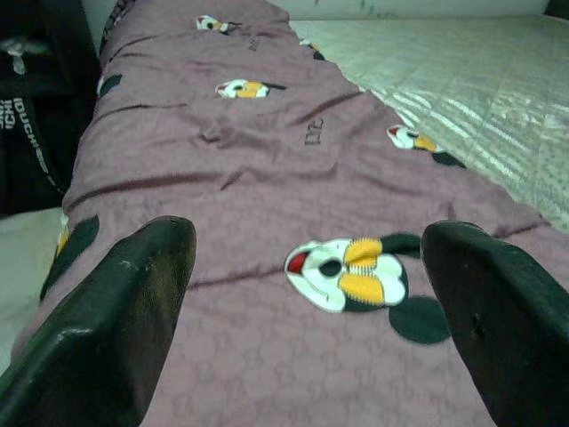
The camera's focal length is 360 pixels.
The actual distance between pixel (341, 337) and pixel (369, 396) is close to 4.8 centimetres.
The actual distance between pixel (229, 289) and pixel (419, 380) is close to 15.7 centimetres.
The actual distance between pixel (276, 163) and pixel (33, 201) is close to 86.6 centimetres.
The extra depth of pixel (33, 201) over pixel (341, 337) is 72.6 centimetres.
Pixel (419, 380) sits 23.8 centimetres from the camera.
